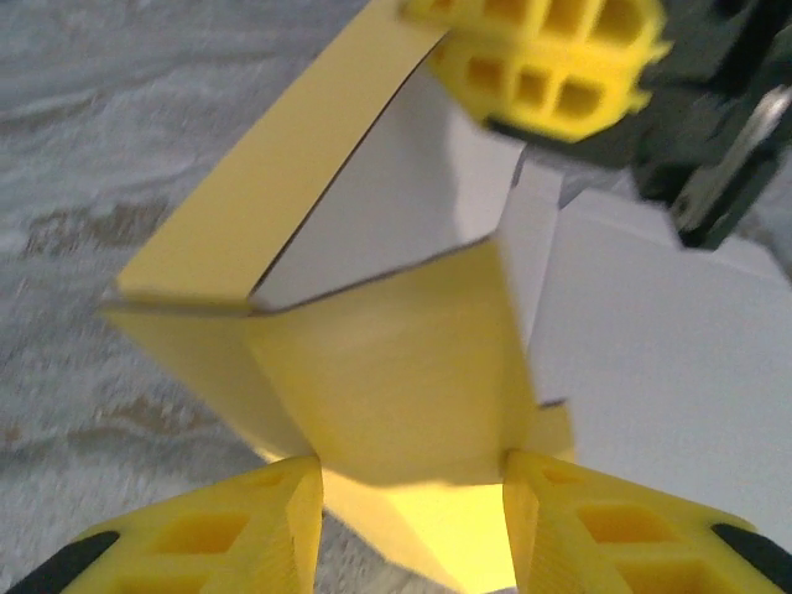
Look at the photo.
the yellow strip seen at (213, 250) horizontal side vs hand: left
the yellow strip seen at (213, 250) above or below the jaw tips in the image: above
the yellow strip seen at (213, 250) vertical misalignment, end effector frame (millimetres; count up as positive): 45
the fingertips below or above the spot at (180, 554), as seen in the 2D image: above
